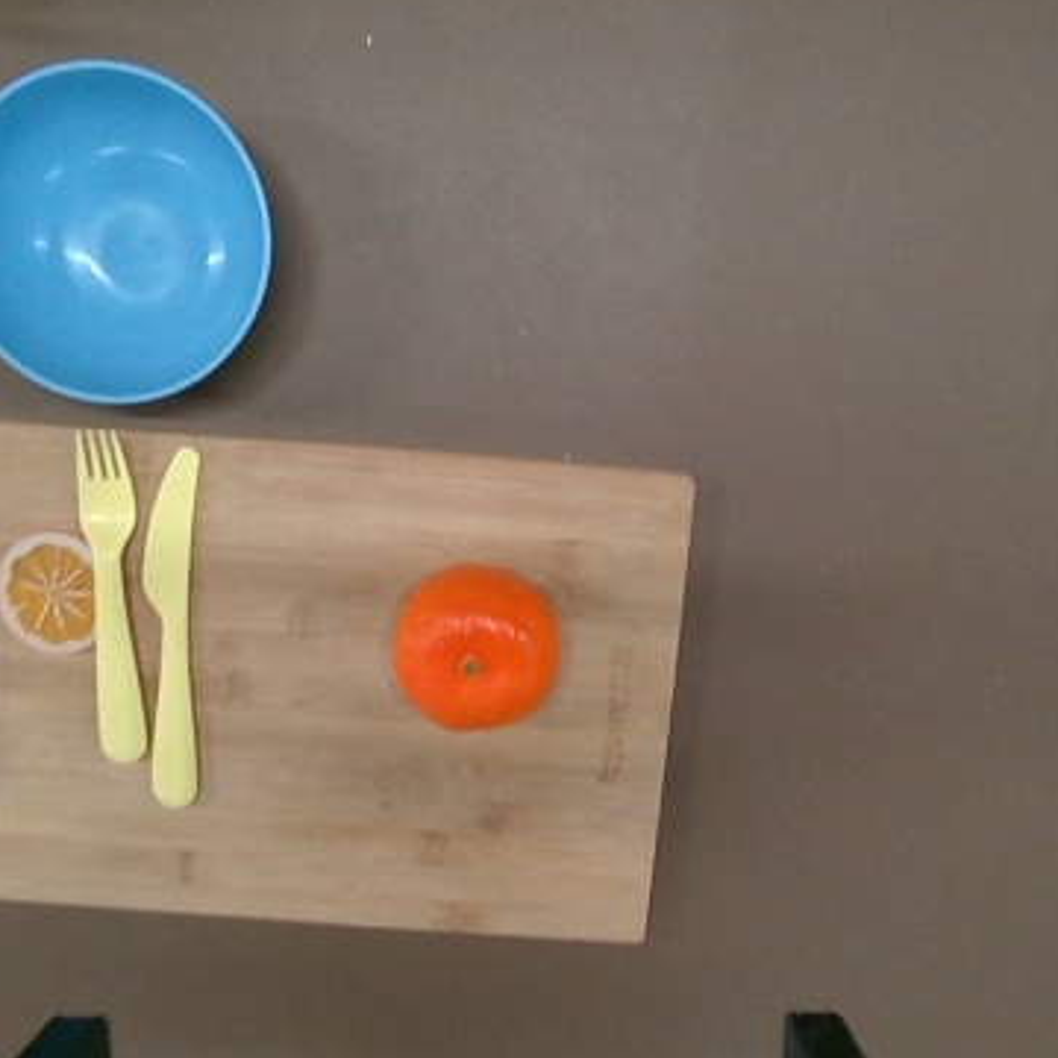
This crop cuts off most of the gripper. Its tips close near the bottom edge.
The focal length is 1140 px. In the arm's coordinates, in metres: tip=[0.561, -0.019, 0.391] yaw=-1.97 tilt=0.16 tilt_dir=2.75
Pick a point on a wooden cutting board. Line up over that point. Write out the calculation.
Wooden cutting board: pixel (348, 812)
Where the gripper would land: (499, 541)
Error right in the image ≈ -0.078 m
Error up in the image ≈ -0.133 m
Image right, in the arm's axes = (cos(yaw), sin(yaw)) = (cos(-1.97), sin(-1.97)) = (-0.389, -0.921)
Image up, in the arm's axes = (-sin(yaw), cos(yaw)) = (0.921, -0.389)
Move = error right · image right + error up · image up = -0.078 · (-0.389, -0.921) + (-0.133) · (0.921, -0.389) = (-0.092, 0.124) m
Goal = tip + move = (0.561, -0.019) + (-0.092, 0.124) = (0.469, 0.105) m
Distance to move = √((-0.092)² + 0.124²) = 0.154 m
Lined up already (within 0.02 m)? 0.154 ≥ 0.02, so no
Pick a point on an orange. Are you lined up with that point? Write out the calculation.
Orange: pixel (477, 636)
Where the gripper would land: (499, 541)
Error right in the image ≈ -0.009 m
Error up in the image ≈ -0.030 m
Image right, in the arm's axes = (cos(yaw), sin(yaw)) = (cos(-1.97), sin(-1.97)) = (-0.389, -0.921)
Image up, in the arm's axes = (-sin(yaw), cos(yaw)) = (0.921, -0.389)
Move = error right · image right + error up · image up = -0.009 · (-0.389, -0.921) + (-0.030) · (0.921, -0.389) = (-0.024, 0.020) m
Goal = tip + move = (0.561, -0.019) + (-0.024, 0.020) = (0.537, 0.001) m
Distance to move = √((-0.024)² + 0.020²) = 0.031 m
Lined up (within 0.02 m)? 0.031 ≥ 0.02, so no
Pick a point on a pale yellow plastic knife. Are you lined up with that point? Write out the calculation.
Pale yellow plastic knife: pixel (171, 521)
Where the gripper would land: (499, 541)
Error right in the image ≈ -0.152 m
Error up in the image ≈ 0.013 m
Image right, in the arm's axes = (cos(yaw), sin(yaw)) = (cos(-1.97), sin(-1.97)) = (-0.389, -0.921)
Image up, in the arm's axes = (-sin(yaw), cos(yaw)) = (0.921, -0.389)
Move = error right · image right + error up · image up = -0.152 · (-0.389, -0.921) + 0.013 · (0.921, -0.389) = (0.071, 0.135) m
Goal = tip + move = (0.561, -0.019) + (0.071, 0.135) = (0.632, 0.116) m
Distance to move = √(0.071² + 0.135²) = 0.153 m
Lined up (within 0.02 m)? 0.153 ≥ 0.02, so no
